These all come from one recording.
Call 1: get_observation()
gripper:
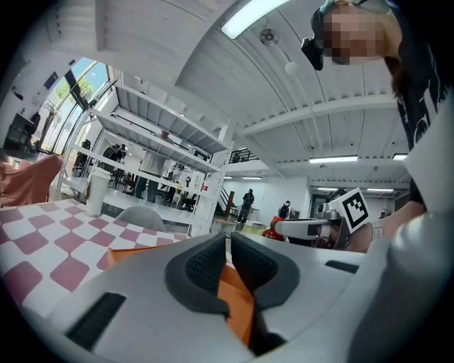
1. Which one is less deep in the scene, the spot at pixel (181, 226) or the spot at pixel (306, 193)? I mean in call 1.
the spot at pixel (181, 226)
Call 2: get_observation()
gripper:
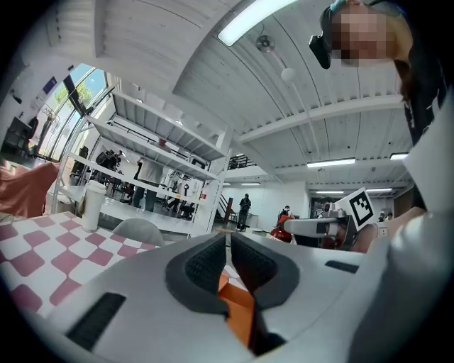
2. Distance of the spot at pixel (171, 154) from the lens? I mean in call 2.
117 centimetres
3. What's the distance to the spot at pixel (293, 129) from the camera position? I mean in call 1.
207 centimetres
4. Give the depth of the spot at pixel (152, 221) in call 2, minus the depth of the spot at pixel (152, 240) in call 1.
75 centimetres
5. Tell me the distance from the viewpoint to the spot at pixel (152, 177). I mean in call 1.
105 centimetres
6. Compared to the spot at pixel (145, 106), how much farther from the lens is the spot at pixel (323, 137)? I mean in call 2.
88 centimetres
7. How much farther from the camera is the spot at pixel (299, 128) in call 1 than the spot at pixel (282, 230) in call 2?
178 centimetres
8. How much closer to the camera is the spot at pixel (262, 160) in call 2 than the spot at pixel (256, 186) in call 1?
172 centimetres
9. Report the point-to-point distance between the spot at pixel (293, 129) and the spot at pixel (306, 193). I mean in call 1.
299 centimetres
